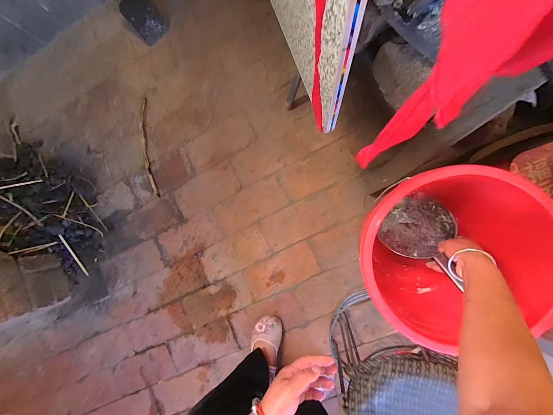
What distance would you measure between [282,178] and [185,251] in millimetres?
420

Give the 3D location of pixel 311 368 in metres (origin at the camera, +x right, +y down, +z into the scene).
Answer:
(0.054, 0.248, 0.359)

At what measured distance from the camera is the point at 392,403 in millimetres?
396

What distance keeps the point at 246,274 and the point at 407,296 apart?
0.466m

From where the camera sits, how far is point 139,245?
0.835 m

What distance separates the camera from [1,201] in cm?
77.3

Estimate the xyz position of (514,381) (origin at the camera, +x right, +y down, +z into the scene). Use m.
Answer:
(0.234, 0.171, 0.229)

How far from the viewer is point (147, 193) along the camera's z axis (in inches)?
32.35

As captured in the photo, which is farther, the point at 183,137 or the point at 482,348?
the point at 183,137

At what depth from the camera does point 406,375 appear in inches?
15.38

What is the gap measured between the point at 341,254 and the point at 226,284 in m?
0.396

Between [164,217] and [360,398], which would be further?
[164,217]

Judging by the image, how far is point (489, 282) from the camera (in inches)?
13.67

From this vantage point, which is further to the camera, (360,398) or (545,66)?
(360,398)

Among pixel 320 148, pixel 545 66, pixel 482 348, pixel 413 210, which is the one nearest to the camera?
pixel 545 66

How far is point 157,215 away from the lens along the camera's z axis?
818mm

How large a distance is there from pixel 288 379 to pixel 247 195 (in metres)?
0.529

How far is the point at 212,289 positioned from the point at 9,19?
1.056m

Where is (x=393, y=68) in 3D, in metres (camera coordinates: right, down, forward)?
(0.200, -0.237, 0.397)

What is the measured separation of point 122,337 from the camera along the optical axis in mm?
833

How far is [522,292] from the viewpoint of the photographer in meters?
0.416

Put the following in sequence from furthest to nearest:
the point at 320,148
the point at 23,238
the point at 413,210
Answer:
the point at 23,238, the point at 320,148, the point at 413,210

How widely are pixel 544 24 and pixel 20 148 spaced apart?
4.267 feet
